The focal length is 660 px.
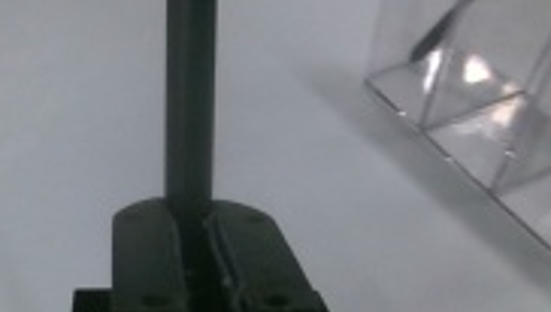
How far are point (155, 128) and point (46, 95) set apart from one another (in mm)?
60

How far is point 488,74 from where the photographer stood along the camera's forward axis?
25.6 cm

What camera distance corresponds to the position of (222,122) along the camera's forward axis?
30.0 cm

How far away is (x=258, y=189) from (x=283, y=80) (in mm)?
72

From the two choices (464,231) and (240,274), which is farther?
(464,231)

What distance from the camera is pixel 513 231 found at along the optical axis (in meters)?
0.267

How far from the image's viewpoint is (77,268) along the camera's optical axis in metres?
0.236

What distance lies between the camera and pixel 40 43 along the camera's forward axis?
336 mm

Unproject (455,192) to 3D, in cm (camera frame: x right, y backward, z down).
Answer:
(6.8, -27.9, 1.5)

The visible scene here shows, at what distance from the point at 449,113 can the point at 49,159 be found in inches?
6.48

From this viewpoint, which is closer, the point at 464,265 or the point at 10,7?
the point at 464,265

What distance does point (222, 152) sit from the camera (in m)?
0.287

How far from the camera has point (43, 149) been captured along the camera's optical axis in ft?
0.918

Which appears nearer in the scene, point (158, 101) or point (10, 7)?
point (158, 101)

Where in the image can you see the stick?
(189, 34)

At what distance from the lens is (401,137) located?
300mm

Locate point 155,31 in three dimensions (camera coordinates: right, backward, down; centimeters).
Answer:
(-6.4, -34.8, -6.6)

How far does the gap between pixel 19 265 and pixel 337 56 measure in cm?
18.6
